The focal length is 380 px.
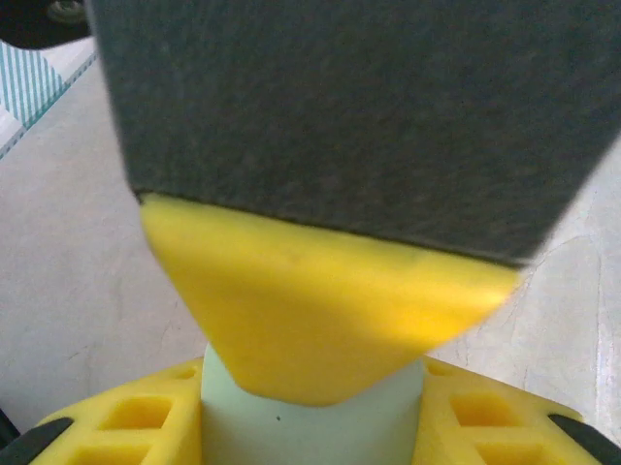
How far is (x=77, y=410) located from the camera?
6.3 centimetres

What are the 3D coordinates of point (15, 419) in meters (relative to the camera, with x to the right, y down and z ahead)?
(-0.214, 0.138, 0.279)

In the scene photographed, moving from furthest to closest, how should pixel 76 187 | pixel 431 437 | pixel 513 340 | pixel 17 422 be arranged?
pixel 76 187, pixel 17 422, pixel 513 340, pixel 431 437

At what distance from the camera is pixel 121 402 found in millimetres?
66

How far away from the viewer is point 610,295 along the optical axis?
0.252 m

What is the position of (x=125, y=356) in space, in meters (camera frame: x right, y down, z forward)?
(-0.138, 0.095, 0.290)

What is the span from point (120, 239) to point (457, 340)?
0.298 m

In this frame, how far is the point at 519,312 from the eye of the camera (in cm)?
25.8

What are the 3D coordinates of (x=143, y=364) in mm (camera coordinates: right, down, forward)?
(-122, 99, 285)

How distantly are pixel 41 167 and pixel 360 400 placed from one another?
19.35 inches

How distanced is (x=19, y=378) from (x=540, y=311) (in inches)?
15.37

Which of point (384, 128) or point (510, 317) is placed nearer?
point (384, 128)

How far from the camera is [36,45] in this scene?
0.331ft

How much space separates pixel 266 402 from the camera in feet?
0.212

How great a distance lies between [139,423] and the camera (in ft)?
0.223

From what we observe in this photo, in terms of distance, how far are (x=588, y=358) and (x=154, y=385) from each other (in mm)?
267

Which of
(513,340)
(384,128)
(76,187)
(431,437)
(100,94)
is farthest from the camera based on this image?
(100,94)

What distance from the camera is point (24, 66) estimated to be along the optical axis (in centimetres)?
48.0

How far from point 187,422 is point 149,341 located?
0.259 m

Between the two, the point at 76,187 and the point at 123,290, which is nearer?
the point at 123,290

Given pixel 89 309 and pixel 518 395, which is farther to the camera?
pixel 89 309

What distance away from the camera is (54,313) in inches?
12.70

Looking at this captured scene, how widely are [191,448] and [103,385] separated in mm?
269
